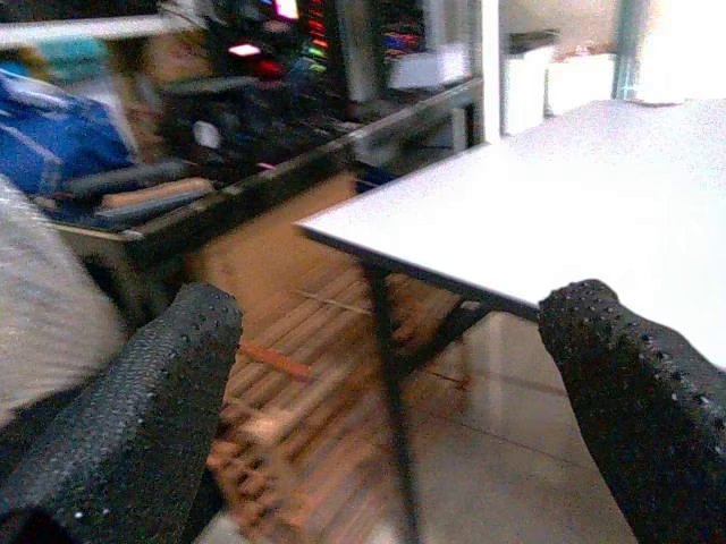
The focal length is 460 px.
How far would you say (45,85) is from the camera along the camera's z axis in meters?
0.921

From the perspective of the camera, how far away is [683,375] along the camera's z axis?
0.207 ft

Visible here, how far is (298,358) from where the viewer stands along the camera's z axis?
65.0cm

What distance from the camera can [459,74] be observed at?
4.365 ft

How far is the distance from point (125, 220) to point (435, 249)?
47.1 cm

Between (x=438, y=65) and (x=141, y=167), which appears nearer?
(x=141, y=167)

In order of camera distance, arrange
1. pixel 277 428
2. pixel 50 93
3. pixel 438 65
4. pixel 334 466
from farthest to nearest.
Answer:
pixel 438 65
pixel 50 93
pixel 334 466
pixel 277 428

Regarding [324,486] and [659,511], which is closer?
[659,511]

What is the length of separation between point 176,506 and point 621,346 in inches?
2.90

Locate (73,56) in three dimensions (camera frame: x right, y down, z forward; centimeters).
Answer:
(-59.8, -43.5, 95.4)

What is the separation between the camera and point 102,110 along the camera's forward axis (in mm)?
919

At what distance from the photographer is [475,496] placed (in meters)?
0.883

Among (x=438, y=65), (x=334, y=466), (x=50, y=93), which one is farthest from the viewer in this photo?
(x=438, y=65)

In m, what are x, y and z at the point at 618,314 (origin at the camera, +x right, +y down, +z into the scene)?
(0.045, 0.008, 0.079)

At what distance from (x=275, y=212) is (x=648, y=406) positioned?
0.799 m

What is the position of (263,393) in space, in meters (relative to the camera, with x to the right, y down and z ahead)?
(-0.130, 0.170, 0.611)

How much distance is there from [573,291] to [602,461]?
0.032m

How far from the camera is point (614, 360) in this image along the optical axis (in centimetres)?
7.5

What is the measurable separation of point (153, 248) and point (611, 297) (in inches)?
25.34

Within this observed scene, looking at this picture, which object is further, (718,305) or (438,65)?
(438,65)

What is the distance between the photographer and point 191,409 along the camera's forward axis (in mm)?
73

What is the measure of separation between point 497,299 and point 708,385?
27.9cm

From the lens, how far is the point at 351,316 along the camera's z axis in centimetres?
73.8
